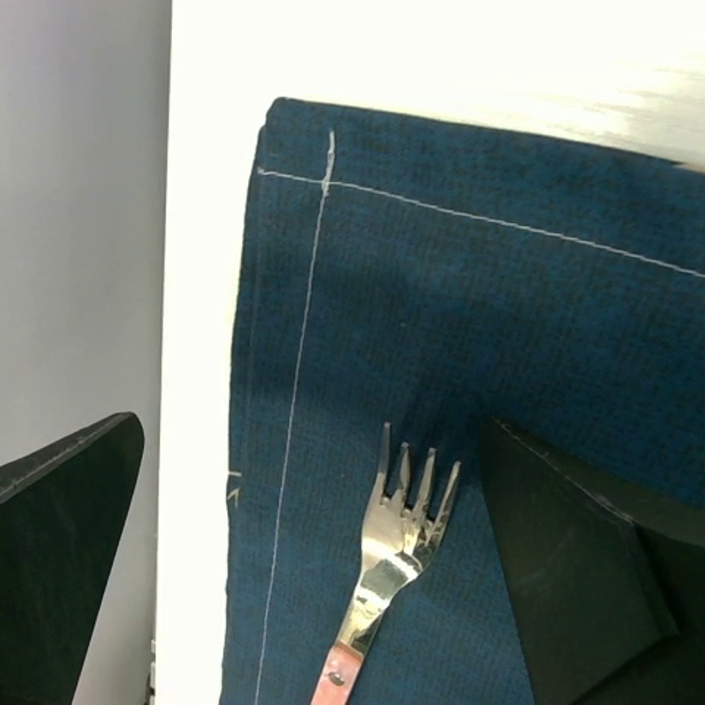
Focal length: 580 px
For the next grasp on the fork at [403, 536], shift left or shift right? Right.
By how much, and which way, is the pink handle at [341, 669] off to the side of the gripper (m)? Right 0.010 metres.
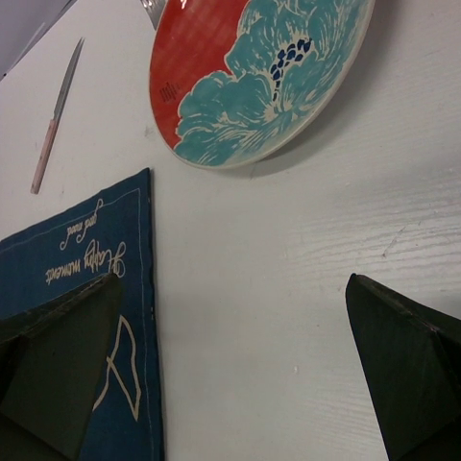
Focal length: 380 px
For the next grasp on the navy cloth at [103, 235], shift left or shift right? Left.
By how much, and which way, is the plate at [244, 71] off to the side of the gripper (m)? Right 0.009 metres.
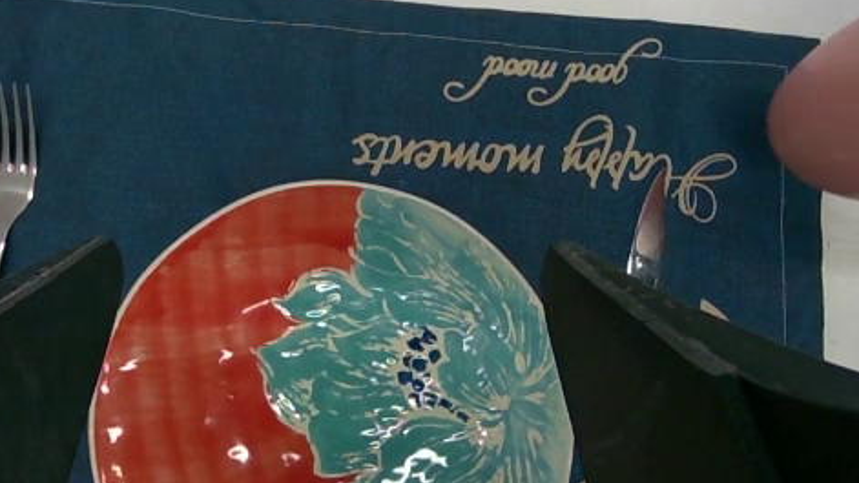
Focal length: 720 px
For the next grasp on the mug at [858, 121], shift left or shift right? Right.
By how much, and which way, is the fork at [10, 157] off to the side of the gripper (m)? Left 0.169 metres.
